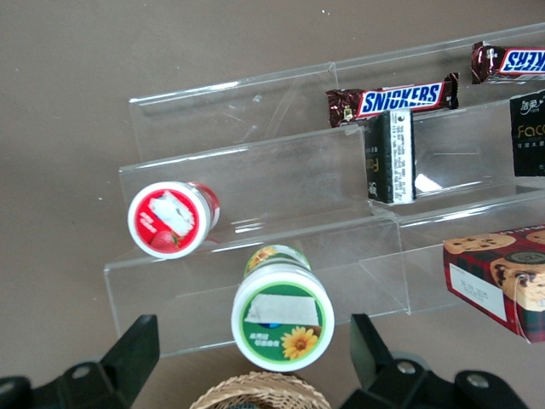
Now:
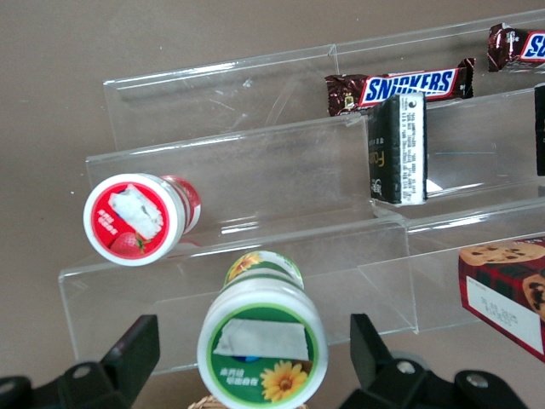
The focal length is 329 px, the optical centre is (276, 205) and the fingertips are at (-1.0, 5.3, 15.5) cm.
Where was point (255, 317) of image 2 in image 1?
[276, 292]
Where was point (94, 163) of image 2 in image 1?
[126, 172]
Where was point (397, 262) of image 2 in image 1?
[392, 255]
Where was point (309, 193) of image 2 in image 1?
[314, 195]
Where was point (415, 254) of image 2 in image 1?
[410, 248]
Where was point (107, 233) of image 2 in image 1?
[148, 232]
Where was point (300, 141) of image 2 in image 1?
[305, 149]
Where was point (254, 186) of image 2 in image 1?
[265, 190]
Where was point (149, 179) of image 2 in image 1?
[182, 186]
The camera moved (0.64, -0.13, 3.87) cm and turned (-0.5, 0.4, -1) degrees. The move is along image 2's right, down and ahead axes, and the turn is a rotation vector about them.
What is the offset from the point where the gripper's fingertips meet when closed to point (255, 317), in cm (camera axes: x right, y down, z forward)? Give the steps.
Match in image 1: (276, 292)
Lens distortion: small
Corrected for the turn = (276, 292) rotated by (0.5, -0.4, 1) degrees = (272, 289)
Disparity in y = 289 - 317 = -28 px
Pixels from centre = 289 - 205 = 84 px
Depth = (focal length * move down - pixels from centre * move ahead) / disparity = (329 * (-0.13) - 84 * 3.87) / (-28) = (-42.77 - 325.08) / (-28) = -367.85 / (-28) = 13.1 cm
Right of the camera = (x - centre x) * depth / focal length = (255 - 276) * 13.1 / 329 = -0.8 cm
Down from the camera = (y - centre y) * depth / focal length = (317 - 205) * 13.1 / 329 = 4.5 cm
From the fingertips = (right, down, depth) - fingertips = (-0.8, 4.5, 13.1) - (-1.0, 5.3, 15.5) = (0.2, -0.8, -2.4) cm
Between the fingers? maybe
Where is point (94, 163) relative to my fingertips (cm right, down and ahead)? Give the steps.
Match in image 1: (126, 172)
Lens distortion: small
Corrected for the turn = (126, 172) rotated by (0.5, -0.4, 1) degrees = (124, 166)
Disparity in x = 124 - 94 = 30 px
Pixels from centre = 124 - 276 = -152 px
Depth = (focal length * move right - pixels from centre * move ahead) / disparity = (329 * 0.64 - (-152) * 3.87) / 30 = (210.56 - (-588.24)) / 30 = 798.8 / 30 = 26.6 cm
Right of the camera ≈ -14.9 cm
Down from the camera ≈ -3.4 cm
From the fingertips = (right, down, depth) - fingertips = (-14.9, -3.4, 26.6) - (-1.0, 5.3, 15.5) = (-13.9, -8.7, 11.1) cm
Between the fingers? no
